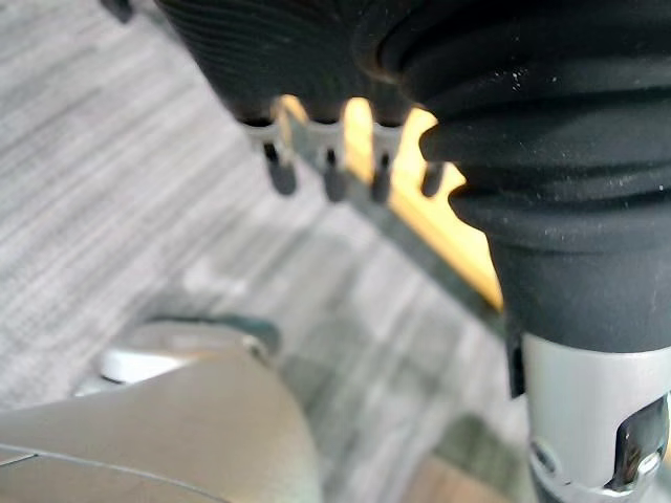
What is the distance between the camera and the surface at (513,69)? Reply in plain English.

The range from the camera to the surface at (513,69) is 0.050 m.

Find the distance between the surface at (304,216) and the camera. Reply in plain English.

In this image, the depth of the surface at (304,216) is roughly 0.555 m.

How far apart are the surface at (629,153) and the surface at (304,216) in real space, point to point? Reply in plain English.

Going straight from the surface at (629,153) to the surface at (304,216) covers 0.524 m.

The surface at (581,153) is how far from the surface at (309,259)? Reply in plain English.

The surface at (309,259) and the surface at (581,153) sit about 0.506 m from each other.

